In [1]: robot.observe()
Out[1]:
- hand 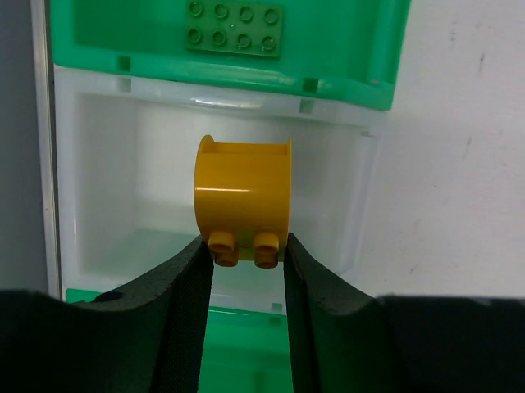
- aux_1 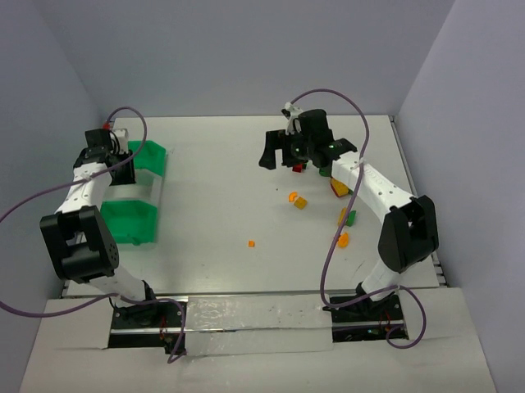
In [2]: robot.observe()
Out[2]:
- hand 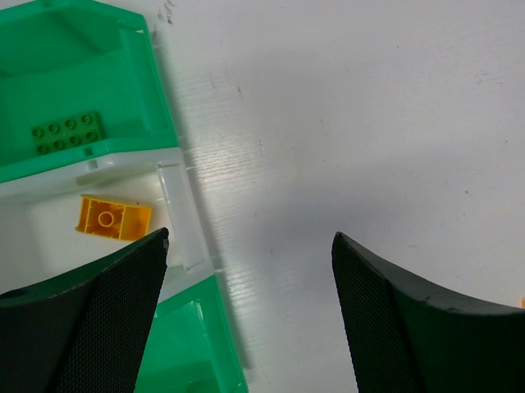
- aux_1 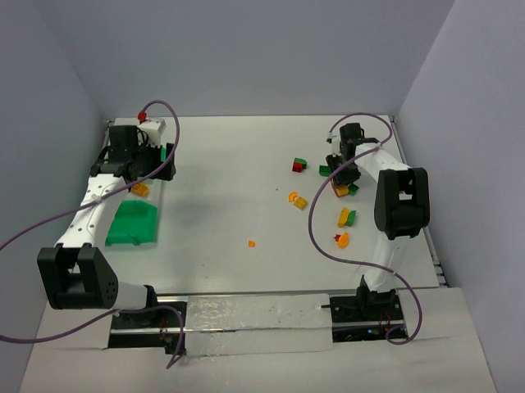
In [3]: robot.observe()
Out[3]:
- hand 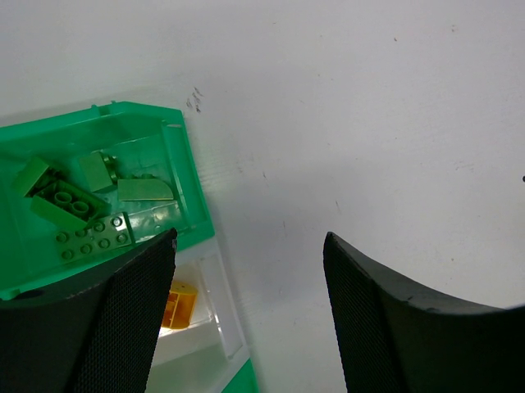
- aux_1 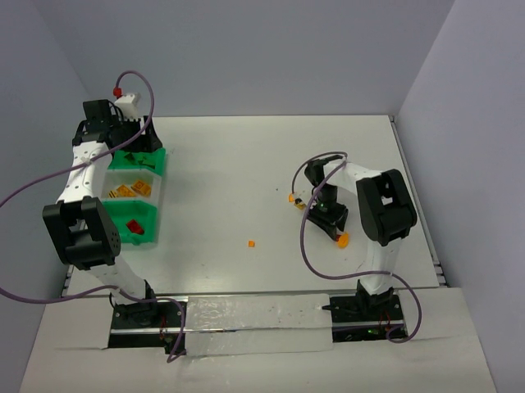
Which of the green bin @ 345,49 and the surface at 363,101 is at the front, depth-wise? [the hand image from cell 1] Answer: The nearer one is the surface at 363,101.
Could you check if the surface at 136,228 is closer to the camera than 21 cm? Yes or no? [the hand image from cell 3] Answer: no
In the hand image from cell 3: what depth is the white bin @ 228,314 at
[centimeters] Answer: The depth is 29.1 cm.
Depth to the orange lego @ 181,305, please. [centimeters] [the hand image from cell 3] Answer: About 28.1 cm.
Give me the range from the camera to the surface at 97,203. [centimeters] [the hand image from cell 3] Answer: I'd estimate 28.9 cm.
